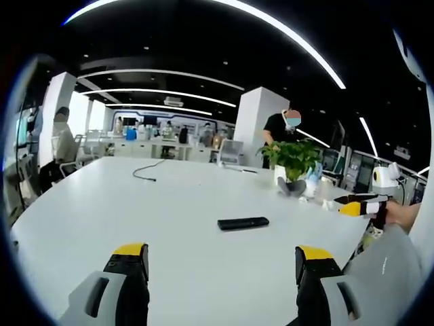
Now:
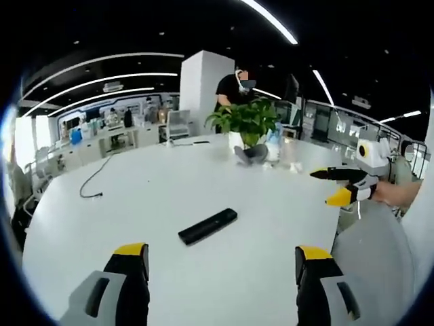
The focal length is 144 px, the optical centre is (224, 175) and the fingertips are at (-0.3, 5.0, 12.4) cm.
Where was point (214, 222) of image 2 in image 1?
[249, 222]
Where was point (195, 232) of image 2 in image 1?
[232, 224]
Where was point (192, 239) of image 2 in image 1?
[228, 228]
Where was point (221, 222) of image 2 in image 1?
[254, 223]
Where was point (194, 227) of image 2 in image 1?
[231, 220]
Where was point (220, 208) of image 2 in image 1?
[256, 215]
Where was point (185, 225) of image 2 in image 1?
[224, 217]
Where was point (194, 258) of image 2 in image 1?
[225, 243]
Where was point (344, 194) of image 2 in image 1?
[354, 206]
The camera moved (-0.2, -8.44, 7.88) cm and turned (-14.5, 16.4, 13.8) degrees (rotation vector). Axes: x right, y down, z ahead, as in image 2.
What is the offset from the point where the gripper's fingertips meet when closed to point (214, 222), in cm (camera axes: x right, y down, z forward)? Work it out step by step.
Match in image 1: (249, 222)
Lens distortion: small
Without the rotation = (249, 222) rotated by (14.5, -16.4, -13.8) degrees = (213, 182)
Shift in y = 182 - 222 = -40 px
Pixels from centre = 182 - 175 = 7 px
Depth = (focal length * move down - pixels from centre * move ahead) / shift = (144 * (-8.44) - 7 * 7.88) / (-40) = (-1215.36 - 55.16) / (-40) = -1270.52 / (-40) = 31.8 cm
Right of the camera ~ -2.4 cm
Down from the camera ~ 10.6 cm
Offset = (right, down, depth) - fingertips = (-2.4, 10.6, 31.8) - (-0.3, 5.0, 12.4) = (-2.1, 5.6, 19.4) cm
Between the fingers? no
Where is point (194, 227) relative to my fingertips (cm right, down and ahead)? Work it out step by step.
Match in image 1: (231, 220)
Lens distortion: small
Without the rotation = (231, 220) rotated by (14.5, -16.4, -13.8) degrees = (196, 185)
Shift in y = 185 - 227 = -42 px
Pixels from centre = 185 - 175 = 10 px
Depth = (focal length * move down - pixels from centre * move ahead) / shift = (144 * (-8.44) - 10 * 7.88) / (-42) = (-1215.36 - 78.8) / (-42) = -1294.16 / (-42) = 30.8 cm
Right of the camera ~ -7.0 cm
Down from the camera ~ 11.7 cm
Offset = (right, down, depth) - fingertips = (-7.0, 11.7, 30.8) - (-0.3, 5.0, 12.4) = (-6.7, 6.7, 18.4) cm
Between the fingers? no
